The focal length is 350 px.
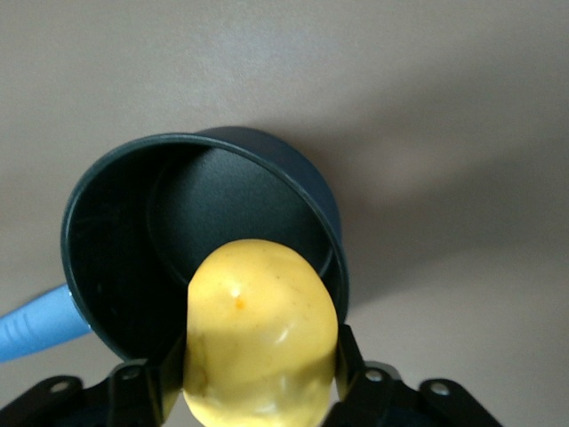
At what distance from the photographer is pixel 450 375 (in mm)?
284

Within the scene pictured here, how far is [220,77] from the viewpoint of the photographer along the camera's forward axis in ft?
0.776

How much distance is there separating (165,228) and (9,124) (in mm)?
158

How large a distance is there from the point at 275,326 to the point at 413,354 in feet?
0.679

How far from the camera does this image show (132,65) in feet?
0.804

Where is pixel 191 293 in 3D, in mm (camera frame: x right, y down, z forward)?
(-39, 32, 141)

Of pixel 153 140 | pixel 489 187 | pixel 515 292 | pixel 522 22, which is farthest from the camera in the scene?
pixel 515 292

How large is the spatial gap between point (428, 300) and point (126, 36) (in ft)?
0.965

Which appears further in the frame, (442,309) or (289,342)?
(442,309)

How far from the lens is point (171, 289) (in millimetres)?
272

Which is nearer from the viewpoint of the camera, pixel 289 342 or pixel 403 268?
pixel 289 342

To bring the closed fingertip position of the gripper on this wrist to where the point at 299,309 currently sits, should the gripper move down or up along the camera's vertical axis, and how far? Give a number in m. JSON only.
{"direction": "up", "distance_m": 0.024}

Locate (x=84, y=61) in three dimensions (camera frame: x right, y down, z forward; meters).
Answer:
(-0.149, -0.113, 0.251)

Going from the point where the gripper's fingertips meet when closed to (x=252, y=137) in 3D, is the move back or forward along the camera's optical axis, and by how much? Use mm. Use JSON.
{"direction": "forward", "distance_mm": 55}

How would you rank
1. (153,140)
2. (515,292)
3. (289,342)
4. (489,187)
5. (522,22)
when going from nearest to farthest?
(289,342) → (153,140) → (522,22) → (489,187) → (515,292)

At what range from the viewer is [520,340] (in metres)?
0.262

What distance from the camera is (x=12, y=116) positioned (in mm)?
277

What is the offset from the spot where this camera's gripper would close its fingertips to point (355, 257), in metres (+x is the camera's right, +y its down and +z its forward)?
(0.063, -0.027, 0.100)

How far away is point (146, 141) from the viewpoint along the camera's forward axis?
0.577 ft

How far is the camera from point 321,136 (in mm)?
238

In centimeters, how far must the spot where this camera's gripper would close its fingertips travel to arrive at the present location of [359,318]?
13.9

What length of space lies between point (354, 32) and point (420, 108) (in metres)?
0.064

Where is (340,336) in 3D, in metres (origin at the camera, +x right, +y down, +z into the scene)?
(0.022, 0.050, 0.140)

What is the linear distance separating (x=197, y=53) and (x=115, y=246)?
144 mm

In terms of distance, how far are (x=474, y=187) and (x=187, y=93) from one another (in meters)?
0.210

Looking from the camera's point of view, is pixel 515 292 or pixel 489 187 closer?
pixel 489 187

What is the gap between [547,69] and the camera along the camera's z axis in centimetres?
20.2
